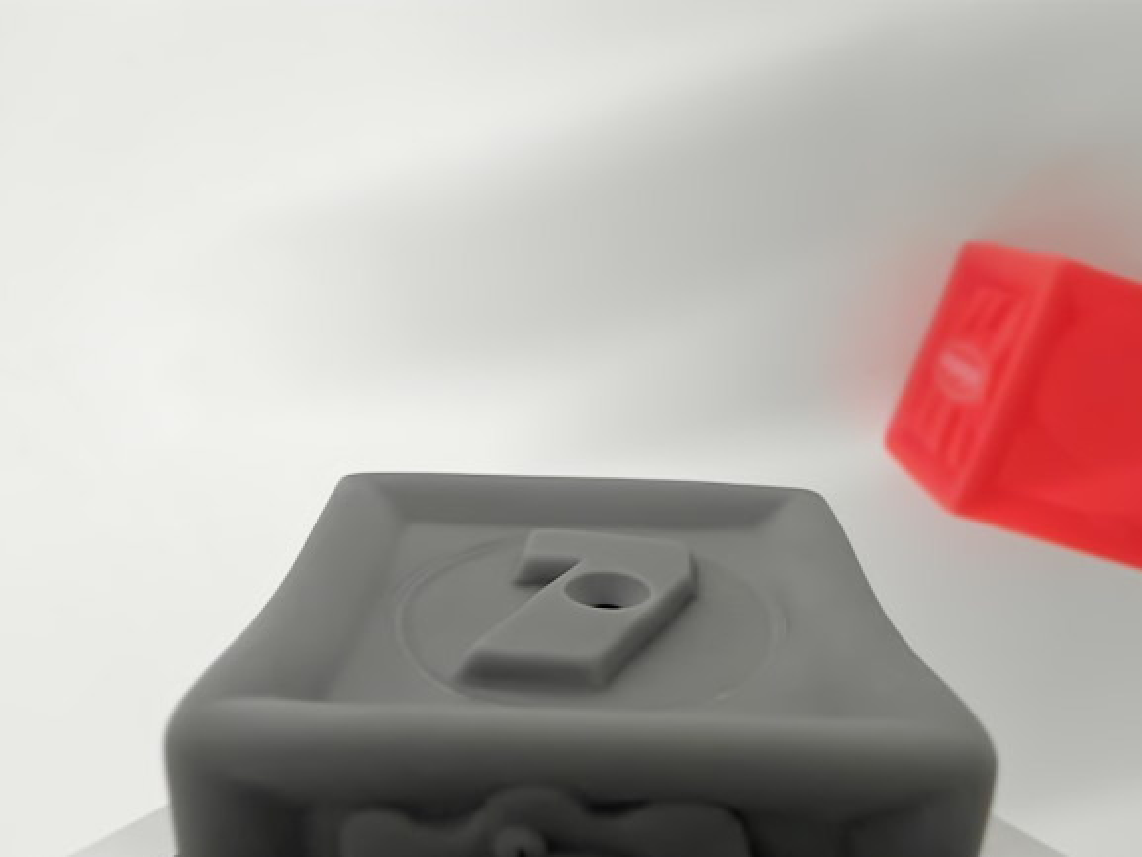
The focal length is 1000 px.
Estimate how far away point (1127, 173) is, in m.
0.237
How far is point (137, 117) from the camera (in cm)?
23.6
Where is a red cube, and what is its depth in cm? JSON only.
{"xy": [1057, 414], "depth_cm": 20.2}
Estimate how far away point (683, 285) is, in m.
0.246
